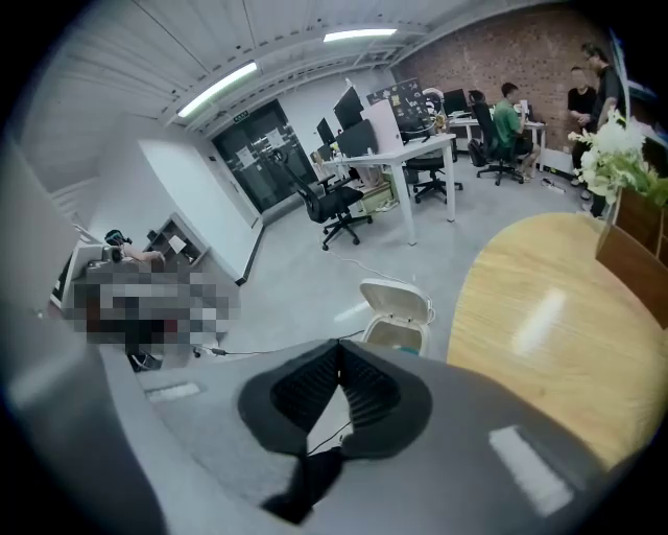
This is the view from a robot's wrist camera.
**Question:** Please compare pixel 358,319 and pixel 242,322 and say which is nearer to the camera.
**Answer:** Pixel 358,319

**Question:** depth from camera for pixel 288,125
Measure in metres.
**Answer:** 2.97 metres

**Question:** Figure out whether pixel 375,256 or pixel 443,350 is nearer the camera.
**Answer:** Pixel 443,350

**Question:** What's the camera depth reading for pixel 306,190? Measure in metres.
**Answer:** 1.35 metres

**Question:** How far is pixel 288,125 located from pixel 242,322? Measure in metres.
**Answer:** 4.17 metres

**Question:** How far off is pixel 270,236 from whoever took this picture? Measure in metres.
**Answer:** 3.05 metres

